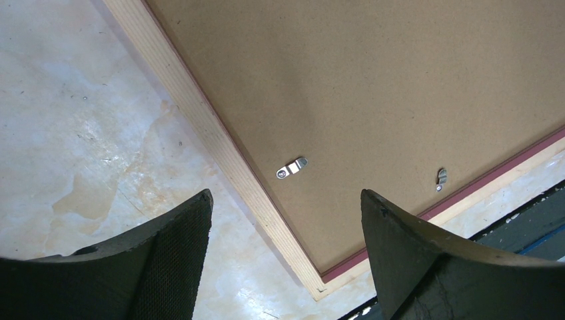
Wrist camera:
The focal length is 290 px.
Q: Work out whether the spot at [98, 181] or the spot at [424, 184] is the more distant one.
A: The spot at [424, 184] is further away.
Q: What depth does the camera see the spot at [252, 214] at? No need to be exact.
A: It's about 22 centimetres away.
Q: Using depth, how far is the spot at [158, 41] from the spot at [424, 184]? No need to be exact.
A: Looks like 23 centimetres.
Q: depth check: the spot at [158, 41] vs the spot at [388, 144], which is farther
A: Probably the spot at [388, 144].
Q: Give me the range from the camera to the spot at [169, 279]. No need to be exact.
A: It's roughly 9 centimetres from the lens.
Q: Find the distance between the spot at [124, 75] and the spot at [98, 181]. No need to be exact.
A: Approximately 7 centimetres.
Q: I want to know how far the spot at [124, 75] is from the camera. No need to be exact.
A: 16 centimetres, roughly.
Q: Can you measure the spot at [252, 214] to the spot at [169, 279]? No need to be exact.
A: About 13 centimetres apart.
